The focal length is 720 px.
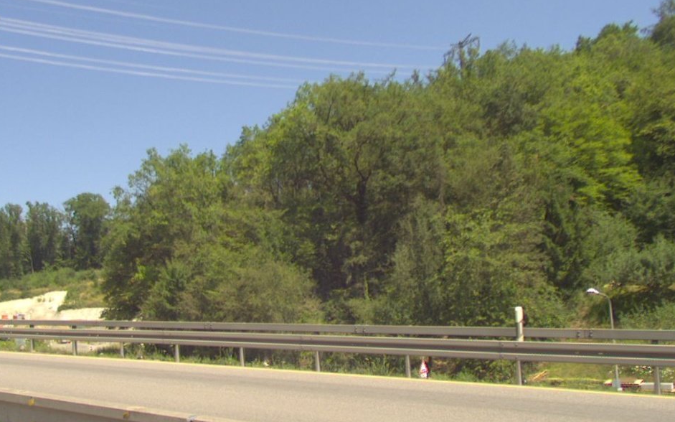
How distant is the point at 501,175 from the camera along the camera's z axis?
53768 mm

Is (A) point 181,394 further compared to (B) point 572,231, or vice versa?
(B) point 572,231

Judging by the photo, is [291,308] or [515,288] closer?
[515,288]

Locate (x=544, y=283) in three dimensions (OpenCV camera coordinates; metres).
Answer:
(13.45, 4.82, 50.38)

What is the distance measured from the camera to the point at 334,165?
2667 inches

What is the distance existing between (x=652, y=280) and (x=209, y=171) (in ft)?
147

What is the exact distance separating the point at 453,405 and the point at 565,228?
46206mm

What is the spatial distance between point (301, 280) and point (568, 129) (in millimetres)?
26079

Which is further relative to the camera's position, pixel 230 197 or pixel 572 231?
pixel 230 197

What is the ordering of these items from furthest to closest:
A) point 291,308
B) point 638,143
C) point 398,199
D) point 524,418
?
point 638,143 → point 398,199 → point 291,308 → point 524,418

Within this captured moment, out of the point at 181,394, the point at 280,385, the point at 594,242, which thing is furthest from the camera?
the point at 594,242

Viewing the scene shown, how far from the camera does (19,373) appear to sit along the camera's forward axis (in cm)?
1368

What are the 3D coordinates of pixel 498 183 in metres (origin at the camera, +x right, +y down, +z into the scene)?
(11.81, -1.88, 57.43)

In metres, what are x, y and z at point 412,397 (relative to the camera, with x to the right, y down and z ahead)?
(1.06, 2.60, 10.41)

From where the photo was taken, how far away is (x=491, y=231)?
5077cm

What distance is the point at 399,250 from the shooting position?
174ft

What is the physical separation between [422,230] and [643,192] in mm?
23286

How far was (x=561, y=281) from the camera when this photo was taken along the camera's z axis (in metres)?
54.0

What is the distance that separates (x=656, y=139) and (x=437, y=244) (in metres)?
29.0

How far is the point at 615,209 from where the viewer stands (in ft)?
229

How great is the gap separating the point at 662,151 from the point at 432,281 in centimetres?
2934

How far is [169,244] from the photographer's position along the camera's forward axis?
74.9 m

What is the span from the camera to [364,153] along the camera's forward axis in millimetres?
61948
